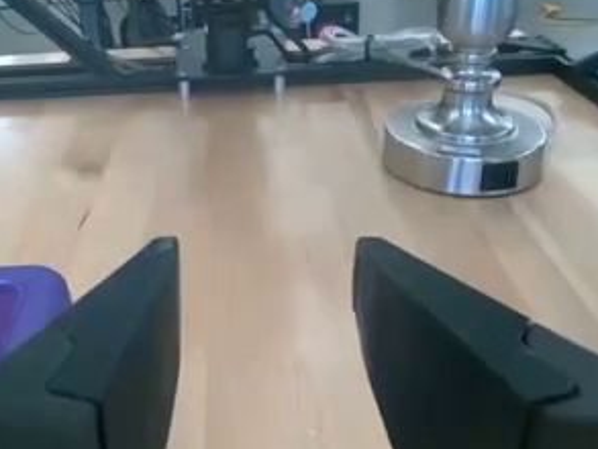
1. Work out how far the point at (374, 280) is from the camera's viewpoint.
Somewhere near 10.1 cm.
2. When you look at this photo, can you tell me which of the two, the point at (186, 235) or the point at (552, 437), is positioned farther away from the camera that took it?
Looks like the point at (186, 235).
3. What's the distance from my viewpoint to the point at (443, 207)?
Approximately 50.7 cm.
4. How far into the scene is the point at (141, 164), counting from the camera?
Approximately 57.0 cm.
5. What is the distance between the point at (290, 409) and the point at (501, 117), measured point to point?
Around 31.2 cm, point to point.
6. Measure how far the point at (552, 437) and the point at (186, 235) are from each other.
42.1 cm or so.
